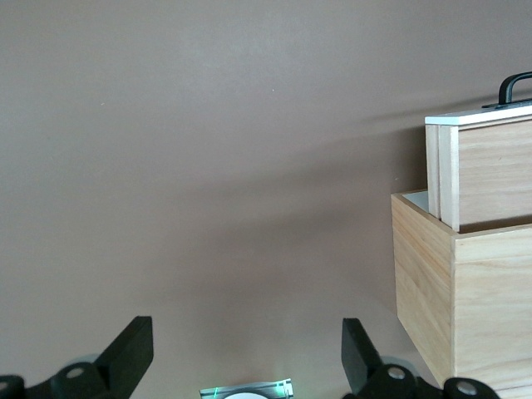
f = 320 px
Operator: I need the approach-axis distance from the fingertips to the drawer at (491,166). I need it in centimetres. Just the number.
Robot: 25.5
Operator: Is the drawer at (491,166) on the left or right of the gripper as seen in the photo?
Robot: right
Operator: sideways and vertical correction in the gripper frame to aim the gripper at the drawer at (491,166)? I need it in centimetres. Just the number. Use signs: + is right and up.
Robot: 29.7, 8.7
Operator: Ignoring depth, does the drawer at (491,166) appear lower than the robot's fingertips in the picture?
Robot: no
